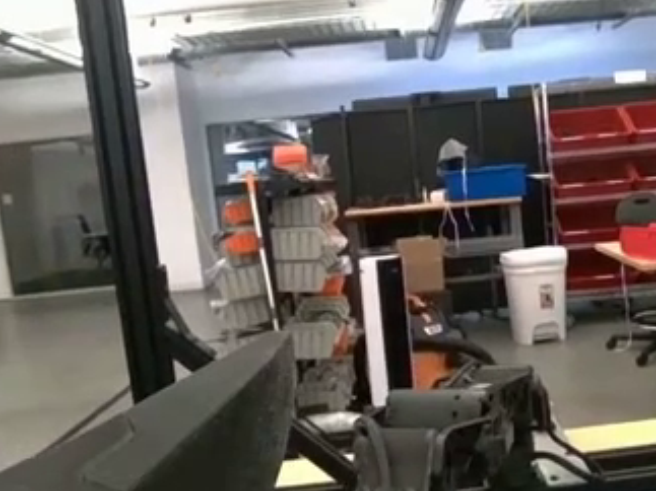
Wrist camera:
**Let me check the distance from point (153,126) to point (557,153). Give it in meters. No need to be exact. Return JSON.**
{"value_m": 3.0}

**Which is at less depth: point (636,459) or point (650,33)? Return JSON.**
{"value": "point (636,459)"}

**Which is closest to the camera between point (165,3) and point (557,153)? Return JSON.**
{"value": "point (557,153)"}

